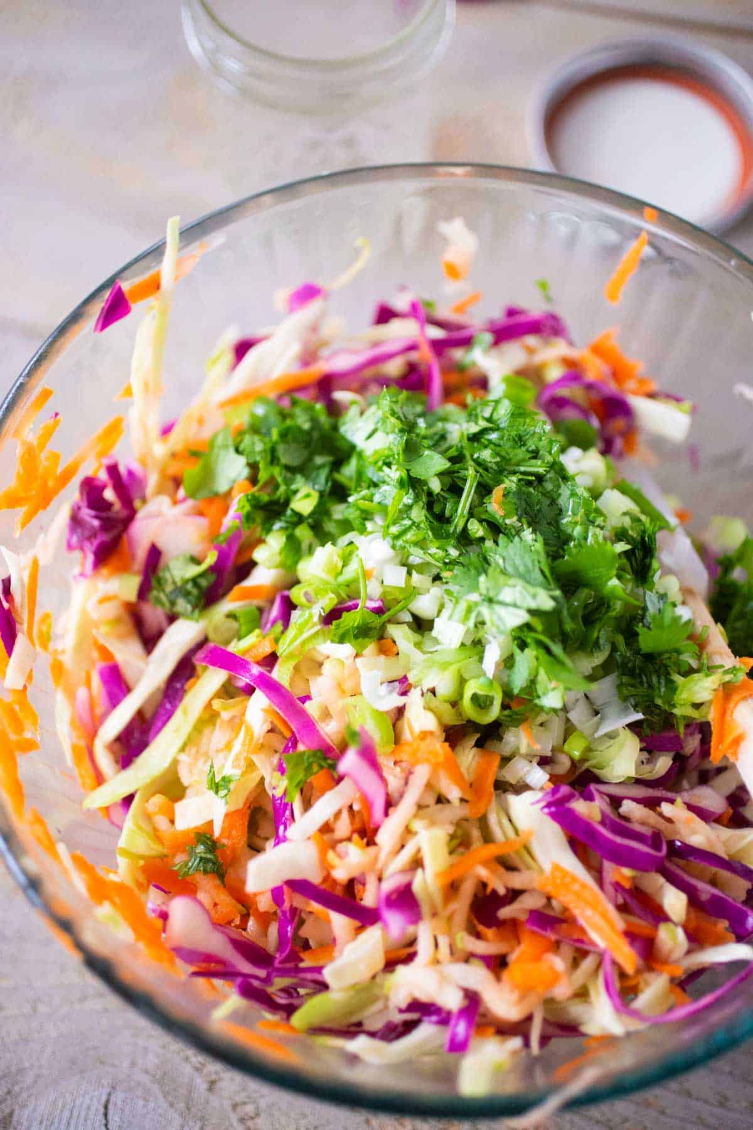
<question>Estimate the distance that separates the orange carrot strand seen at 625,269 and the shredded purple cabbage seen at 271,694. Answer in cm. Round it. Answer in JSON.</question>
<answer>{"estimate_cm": 21}</answer>
